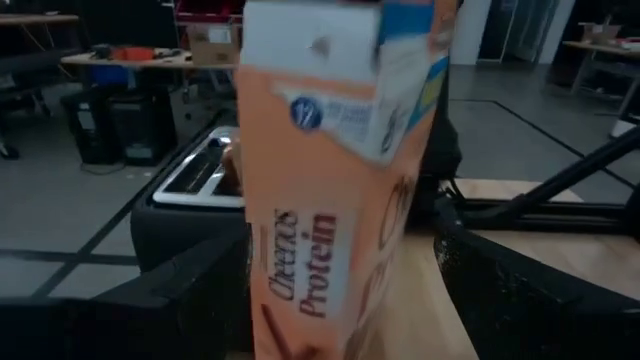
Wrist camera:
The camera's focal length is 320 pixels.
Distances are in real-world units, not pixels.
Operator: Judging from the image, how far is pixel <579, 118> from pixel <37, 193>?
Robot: ~5.55 meters
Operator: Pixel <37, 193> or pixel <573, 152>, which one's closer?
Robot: Pixel <37, 193>
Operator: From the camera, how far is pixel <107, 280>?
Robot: ~1.53 meters
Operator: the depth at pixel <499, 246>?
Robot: ~0.09 meters
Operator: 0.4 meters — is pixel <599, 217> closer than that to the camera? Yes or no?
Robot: No
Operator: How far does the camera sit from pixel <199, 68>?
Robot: ~2.38 meters
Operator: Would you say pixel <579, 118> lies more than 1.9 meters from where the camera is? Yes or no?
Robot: Yes
